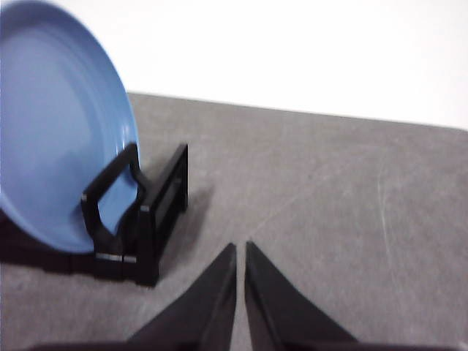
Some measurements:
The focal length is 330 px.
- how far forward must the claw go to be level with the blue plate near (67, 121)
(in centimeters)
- The blue plate near (67, 121) is 19.1 centimeters ahead.
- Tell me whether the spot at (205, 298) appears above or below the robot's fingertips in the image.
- In the image, the spot at (205, 298) is below the robot's fingertips.
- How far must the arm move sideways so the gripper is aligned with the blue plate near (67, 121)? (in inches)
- Looks like 6.1 inches left.
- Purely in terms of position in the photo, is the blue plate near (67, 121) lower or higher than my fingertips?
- The blue plate near (67, 121) is higher in the photo.
